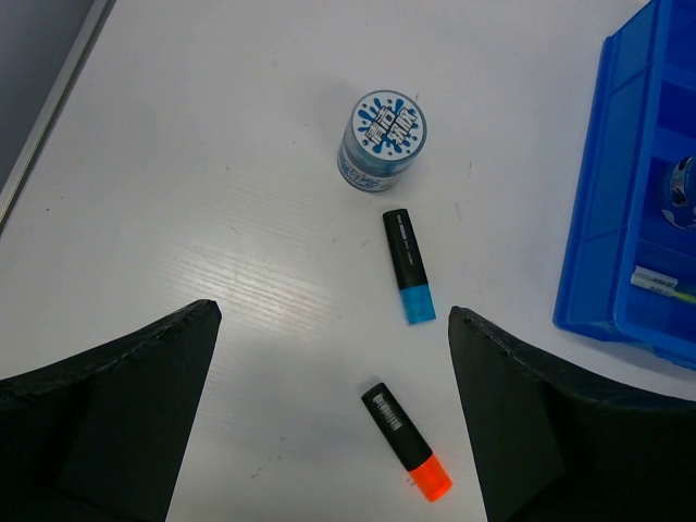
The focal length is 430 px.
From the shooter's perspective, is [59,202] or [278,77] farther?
[278,77]

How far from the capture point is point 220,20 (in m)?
0.404

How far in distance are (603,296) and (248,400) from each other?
30.9 cm

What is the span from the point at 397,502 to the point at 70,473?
345 mm

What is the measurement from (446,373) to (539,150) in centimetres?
24.8

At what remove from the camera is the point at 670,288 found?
1.378 ft

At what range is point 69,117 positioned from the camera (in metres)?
0.368

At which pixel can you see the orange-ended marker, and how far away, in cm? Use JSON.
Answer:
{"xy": [405, 440], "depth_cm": 35.6}

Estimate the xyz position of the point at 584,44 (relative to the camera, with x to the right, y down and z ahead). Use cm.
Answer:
(26.3, -24.6, 46.9)

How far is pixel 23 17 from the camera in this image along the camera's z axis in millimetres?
355

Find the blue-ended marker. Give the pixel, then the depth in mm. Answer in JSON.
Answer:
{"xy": [407, 268], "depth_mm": 381}

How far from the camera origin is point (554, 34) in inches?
18.29

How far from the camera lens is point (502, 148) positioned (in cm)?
43.2

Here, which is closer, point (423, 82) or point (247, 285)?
point (247, 285)

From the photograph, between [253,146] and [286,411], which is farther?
[253,146]

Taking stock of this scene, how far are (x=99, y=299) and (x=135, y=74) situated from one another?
0.670 feet

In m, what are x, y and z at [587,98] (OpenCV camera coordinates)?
(0.260, -0.181, 0.459)

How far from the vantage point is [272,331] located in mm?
367

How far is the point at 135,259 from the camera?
35.8cm
